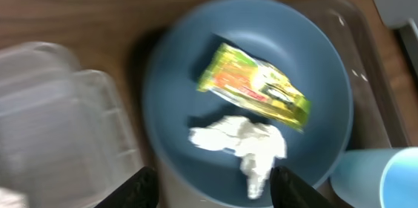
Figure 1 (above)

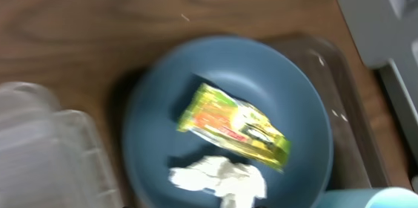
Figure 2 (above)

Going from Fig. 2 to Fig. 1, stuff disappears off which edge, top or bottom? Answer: top
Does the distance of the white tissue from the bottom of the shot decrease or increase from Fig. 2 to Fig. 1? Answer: increase
